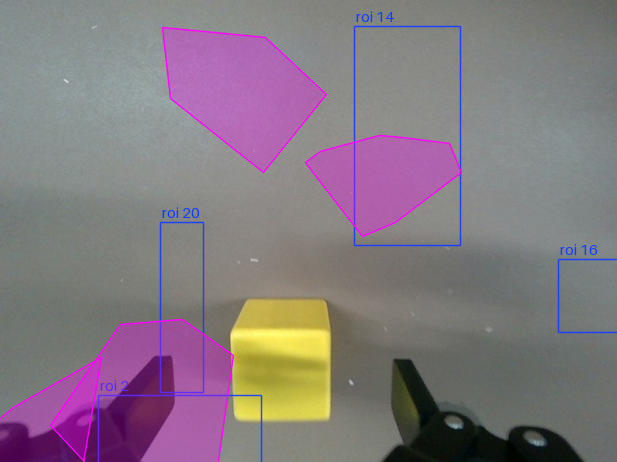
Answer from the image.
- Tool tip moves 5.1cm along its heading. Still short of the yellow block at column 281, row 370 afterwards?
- No.
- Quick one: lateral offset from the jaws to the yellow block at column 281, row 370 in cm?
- 0.4cm left.
